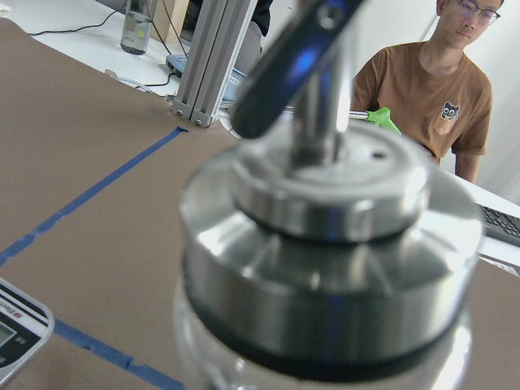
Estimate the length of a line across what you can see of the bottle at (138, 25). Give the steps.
Physical size ~ 6.5 cm
Opposite edges: (125, 23), (150, 28)
Size in the image = sqrt((150 - 125)**2 + (28 - 23)**2) = 25 px
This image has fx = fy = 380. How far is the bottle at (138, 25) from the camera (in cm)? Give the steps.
Depth = focal length * physical size / size in the image = 380 * 6.5 / 25 = 98.8 cm
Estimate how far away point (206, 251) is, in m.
0.146
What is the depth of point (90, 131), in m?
0.467
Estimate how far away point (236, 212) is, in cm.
15.8
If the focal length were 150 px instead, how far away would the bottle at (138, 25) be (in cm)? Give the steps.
Depth = focal length * physical size / size in the image = 150 * 6.5 / 25 = 39.0 cm
